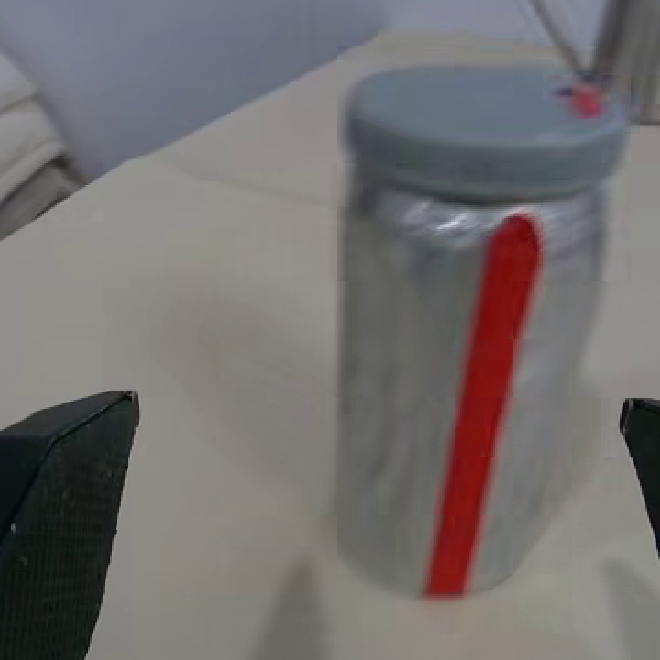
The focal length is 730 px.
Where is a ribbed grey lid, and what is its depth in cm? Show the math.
Pixel: (450, 131)
Edge pixels: (347, 132), (624, 132)
Span in the image = 624 - 347 = 277 px
Real span ≈ 4.7 cm
Distance = focal length · real span / span in the image = 730 · 4.7 / 277 = 12.4 cm
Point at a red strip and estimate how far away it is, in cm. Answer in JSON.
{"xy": [514, 250], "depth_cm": 12.1}
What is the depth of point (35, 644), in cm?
6.8
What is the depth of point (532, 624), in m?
0.165
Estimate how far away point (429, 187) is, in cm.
12.1
